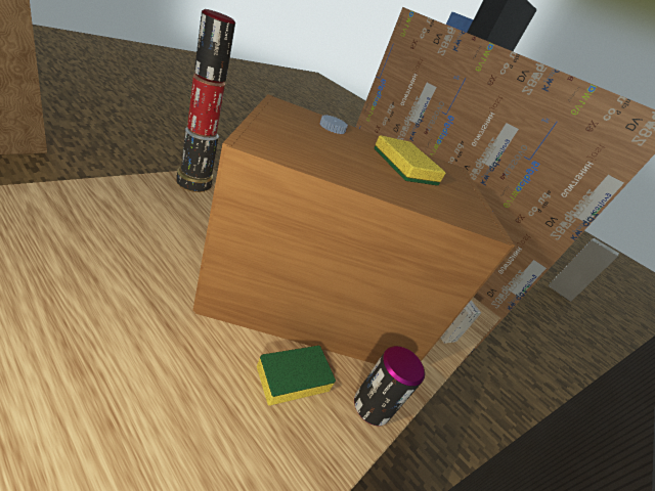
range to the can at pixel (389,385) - 50.3cm
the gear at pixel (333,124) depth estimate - 61.3cm
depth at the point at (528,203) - 104.3cm
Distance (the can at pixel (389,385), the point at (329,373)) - 10.7cm
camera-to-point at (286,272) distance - 54.7cm
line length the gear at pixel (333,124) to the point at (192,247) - 37.7cm
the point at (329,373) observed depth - 56.9cm
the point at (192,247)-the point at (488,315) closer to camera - the point at (192,247)
